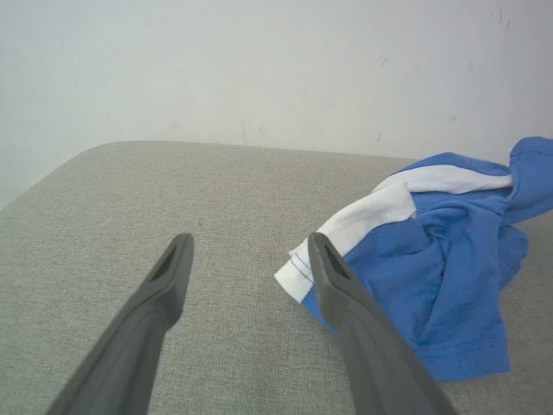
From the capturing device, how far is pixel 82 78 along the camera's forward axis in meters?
0.540

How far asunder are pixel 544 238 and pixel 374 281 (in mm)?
229

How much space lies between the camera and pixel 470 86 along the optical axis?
20.28 inches

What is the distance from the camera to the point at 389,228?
0.630 feet

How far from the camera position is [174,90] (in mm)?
549

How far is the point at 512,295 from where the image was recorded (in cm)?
22.3

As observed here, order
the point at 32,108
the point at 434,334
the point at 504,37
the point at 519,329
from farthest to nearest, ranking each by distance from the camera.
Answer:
the point at 32,108 → the point at 504,37 → the point at 519,329 → the point at 434,334

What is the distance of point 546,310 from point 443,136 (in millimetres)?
435

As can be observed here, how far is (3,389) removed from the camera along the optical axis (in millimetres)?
153

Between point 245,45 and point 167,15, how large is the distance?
0.462ft

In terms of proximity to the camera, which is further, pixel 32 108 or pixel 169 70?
pixel 32 108

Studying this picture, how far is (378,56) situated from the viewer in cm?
49.7

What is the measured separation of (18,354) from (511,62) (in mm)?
742

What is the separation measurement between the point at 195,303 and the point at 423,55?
1.759 feet

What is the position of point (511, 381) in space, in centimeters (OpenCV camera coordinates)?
(15.0, 11.0, 17.3)

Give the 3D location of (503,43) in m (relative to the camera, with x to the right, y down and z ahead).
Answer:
(0.373, -0.271, 0.474)

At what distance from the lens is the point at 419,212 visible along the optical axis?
0.648 ft

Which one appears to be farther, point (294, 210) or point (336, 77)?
point (336, 77)

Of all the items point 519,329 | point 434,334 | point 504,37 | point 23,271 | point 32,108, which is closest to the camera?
point 434,334

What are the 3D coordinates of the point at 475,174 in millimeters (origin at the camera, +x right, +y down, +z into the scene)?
(144, -24, 210)

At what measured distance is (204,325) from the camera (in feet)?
0.627

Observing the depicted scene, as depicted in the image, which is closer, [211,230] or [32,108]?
[211,230]

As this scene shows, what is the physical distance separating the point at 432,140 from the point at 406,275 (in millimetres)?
483
